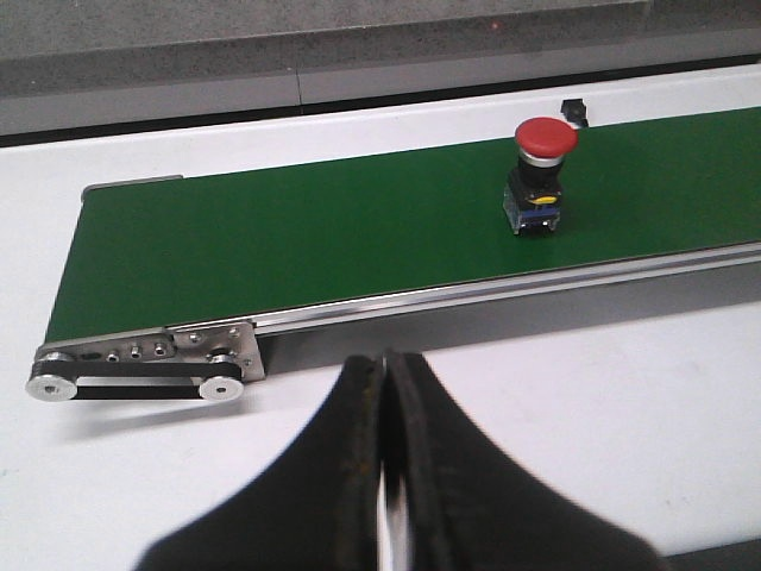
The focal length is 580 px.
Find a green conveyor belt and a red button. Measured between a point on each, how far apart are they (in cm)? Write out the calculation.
Green conveyor belt: at (168, 252), depth ≈ 41.2 cm
Red button: at (545, 137), depth ≈ 36.3 cm
Gap across the image ≈ 26.2 cm
Depth gap = 41.2 - 36.3 = 4.9 cm
Straight-line distance = √(gap across the image² + depth gap²) = √(26.2² + 4.9²) = 26.7 cm
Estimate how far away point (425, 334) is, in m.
0.44
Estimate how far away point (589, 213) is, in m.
0.42
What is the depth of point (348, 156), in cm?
59.6
